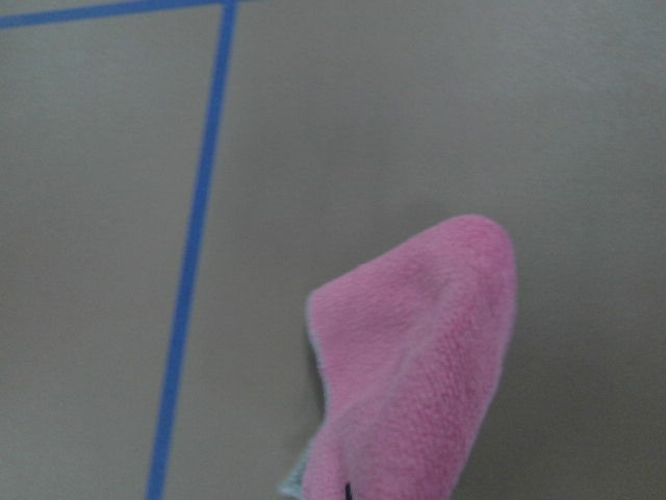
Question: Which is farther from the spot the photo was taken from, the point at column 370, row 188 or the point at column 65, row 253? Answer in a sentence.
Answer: The point at column 65, row 253 is the more distant one.

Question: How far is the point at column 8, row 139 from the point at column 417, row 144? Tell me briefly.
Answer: About 27.7 centimetres.

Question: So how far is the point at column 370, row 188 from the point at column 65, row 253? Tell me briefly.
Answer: Approximately 19.5 centimetres.

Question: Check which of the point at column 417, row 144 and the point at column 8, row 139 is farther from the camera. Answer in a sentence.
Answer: The point at column 8, row 139 is the more distant one.

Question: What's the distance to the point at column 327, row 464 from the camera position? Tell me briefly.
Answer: About 18.7 centimetres.

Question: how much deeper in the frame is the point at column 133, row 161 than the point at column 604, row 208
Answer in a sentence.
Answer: The point at column 133, row 161 sits 7.0 centimetres further back.

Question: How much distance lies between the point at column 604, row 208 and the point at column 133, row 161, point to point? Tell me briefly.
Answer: Best guess: 26.5 centimetres.

